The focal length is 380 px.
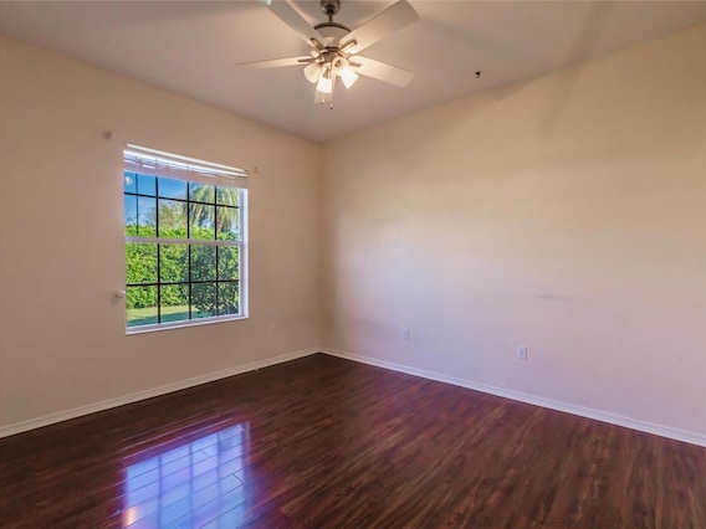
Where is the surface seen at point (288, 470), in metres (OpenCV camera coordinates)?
(-0.38, 1.21, 2.21)

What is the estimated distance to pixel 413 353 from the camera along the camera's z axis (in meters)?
4.04

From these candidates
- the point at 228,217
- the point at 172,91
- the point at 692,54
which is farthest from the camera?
the point at 228,217

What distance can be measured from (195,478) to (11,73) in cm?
297

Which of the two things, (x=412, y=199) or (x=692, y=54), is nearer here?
(x=692, y=54)

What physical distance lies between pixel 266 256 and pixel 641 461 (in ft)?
11.9

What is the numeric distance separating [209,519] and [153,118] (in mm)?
3110

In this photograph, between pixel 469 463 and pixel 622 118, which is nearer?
pixel 469 463

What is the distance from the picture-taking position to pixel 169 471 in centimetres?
218

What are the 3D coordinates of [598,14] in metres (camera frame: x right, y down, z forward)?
(1.54, -1.58, 2.40)

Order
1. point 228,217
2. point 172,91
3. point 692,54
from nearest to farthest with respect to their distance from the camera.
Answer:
point 692,54 → point 172,91 → point 228,217

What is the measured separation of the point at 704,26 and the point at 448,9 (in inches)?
69.1

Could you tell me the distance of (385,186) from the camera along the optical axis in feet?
13.9

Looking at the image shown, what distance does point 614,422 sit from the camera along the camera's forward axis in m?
2.88

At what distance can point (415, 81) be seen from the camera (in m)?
3.26

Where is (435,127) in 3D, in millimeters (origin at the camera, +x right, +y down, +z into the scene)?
(832, -1387, 3811)

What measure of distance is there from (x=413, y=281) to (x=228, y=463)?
2473mm

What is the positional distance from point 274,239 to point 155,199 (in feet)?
4.38

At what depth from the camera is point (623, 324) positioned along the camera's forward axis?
9.39 ft

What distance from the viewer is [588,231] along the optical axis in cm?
298

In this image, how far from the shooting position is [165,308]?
11.5ft

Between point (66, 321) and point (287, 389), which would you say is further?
point (287, 389)

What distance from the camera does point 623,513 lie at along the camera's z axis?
6.23 ft
